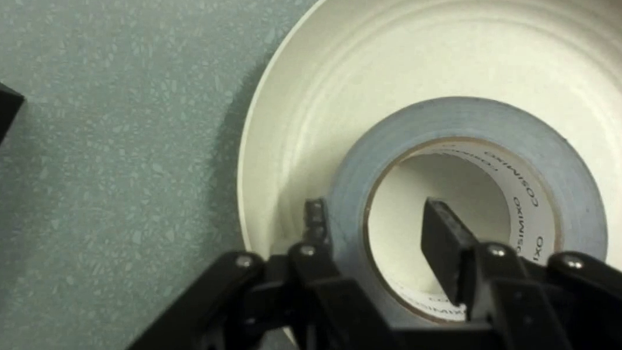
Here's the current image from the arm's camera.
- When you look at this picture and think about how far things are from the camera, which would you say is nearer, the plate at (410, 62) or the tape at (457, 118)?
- the tape
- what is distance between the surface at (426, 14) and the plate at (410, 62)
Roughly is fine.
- approx. 3 cm
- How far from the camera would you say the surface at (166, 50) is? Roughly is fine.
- approx. 27 cm
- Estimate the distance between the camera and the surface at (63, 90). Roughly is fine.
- approx. 27 cm
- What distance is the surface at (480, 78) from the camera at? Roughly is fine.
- approx. 24 cm
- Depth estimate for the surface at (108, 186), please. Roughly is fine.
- approx. 27 cm
